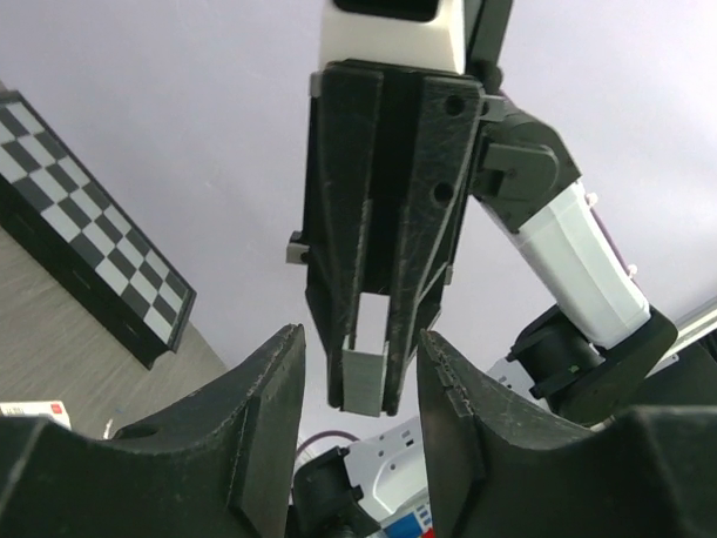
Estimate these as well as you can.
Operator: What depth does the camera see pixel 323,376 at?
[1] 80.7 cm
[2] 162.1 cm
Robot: [1] 80.7 cm
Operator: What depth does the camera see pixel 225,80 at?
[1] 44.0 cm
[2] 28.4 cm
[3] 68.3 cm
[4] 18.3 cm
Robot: [3] 68.3 cm
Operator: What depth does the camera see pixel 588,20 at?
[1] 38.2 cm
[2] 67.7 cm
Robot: [2] 67.7 cm
